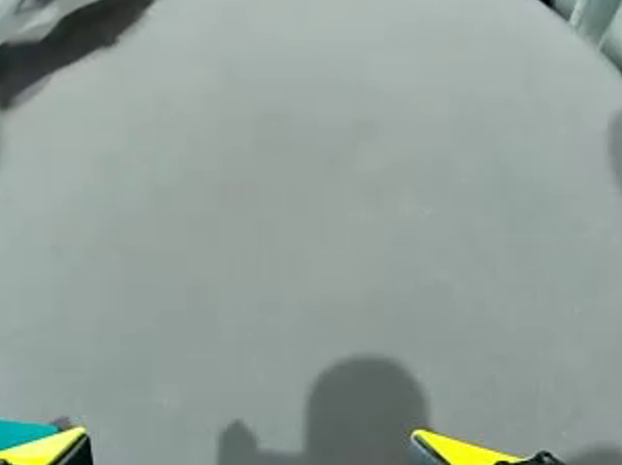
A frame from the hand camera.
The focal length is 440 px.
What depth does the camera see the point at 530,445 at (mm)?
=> That's 229 mm.
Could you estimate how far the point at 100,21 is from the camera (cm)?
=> About 41.9 cm.
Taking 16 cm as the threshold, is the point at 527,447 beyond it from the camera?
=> yes
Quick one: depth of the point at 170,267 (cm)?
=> Its depth is about 28.6 cm.
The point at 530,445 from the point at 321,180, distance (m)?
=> Approximately 0.230 m.
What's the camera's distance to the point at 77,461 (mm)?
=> Roughly 80 mm.
